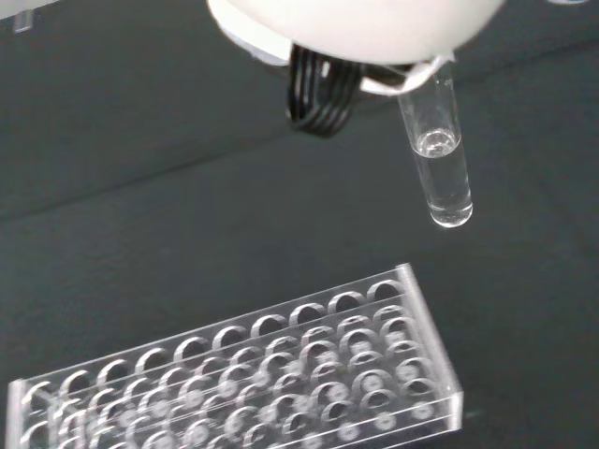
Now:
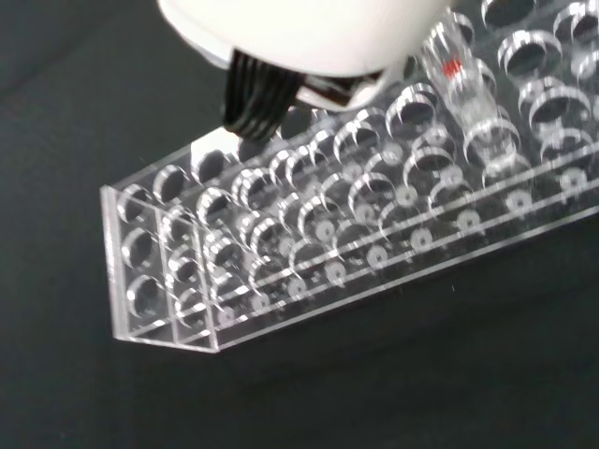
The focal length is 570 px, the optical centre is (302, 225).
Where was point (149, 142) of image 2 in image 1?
[48, 329]
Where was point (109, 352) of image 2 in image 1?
out of view
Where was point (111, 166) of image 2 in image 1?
[5, 344]
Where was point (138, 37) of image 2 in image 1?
[57, 235]
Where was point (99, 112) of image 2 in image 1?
[3, 293]
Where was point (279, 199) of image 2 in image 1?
[162, 402]
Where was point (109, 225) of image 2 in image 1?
[15, 415]
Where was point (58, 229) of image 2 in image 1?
out of view
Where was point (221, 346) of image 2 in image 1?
out of view
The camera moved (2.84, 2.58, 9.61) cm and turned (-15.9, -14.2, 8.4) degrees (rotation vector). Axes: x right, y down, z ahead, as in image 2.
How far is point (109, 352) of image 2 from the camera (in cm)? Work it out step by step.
In image 1: out of view, so can't triangulate
Depth ≈ 36.2 cm
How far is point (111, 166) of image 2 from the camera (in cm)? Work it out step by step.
In image 1: (5, 344)
Lens distortion: small
With the camera's turn undone = (5, 344) rotated by (15.9, 14.2, -8.4) degrees = (179, 208)
Parallax in x = 179 − 111 = 68 px
Pixels from centre = 179 − 302 = -123 px
Depth = (focal length × move right − pixels from centre × move ahead) / parallax = (570 × 2.84 − (-123) × 9.61) / 68 = (1618.8 − (-1182.03)) / 68 = 2800.83 / 68 = 41.2 cm
